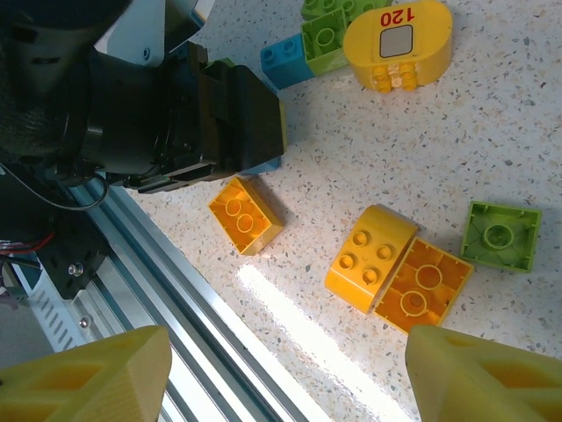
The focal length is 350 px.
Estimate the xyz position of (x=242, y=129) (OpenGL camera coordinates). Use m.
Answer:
(-0.021, 0.046, -0.186)

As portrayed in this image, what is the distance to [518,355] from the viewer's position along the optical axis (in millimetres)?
71

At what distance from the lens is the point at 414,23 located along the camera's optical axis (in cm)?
19.9

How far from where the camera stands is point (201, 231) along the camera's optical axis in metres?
0.282

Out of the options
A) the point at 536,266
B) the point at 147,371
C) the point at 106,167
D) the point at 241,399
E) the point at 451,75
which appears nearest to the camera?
the point at 147,371

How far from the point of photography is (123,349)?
75 millimetres

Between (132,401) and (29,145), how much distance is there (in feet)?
0.363

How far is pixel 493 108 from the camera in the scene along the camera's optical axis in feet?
0.667

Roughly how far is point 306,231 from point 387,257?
64mm

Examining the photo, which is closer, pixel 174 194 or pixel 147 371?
pixel 147 371

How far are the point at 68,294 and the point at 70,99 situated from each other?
260 mm

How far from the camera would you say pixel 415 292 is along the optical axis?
7.04 inches

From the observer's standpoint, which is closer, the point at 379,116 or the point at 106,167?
the point at 106,167

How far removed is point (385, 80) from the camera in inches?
8.53

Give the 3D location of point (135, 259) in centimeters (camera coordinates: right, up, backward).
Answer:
(-13.2, -4.1, -30.9)

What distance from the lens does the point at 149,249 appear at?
0.998 feet

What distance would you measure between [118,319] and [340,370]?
205 millimetres

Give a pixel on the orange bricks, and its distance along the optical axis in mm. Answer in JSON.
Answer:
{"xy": [369, 255], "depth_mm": 202}
